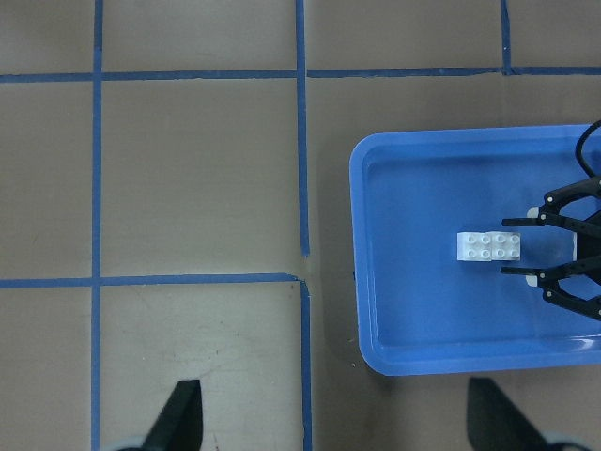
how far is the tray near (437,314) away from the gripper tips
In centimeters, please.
My estimate: 37.3 cm.
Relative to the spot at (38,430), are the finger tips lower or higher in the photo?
The finger tips are higher in the photo.
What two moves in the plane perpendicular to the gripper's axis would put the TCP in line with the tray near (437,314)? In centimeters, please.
Go 14.2 cm right and 7.9 cm down.
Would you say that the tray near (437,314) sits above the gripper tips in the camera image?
Yes.
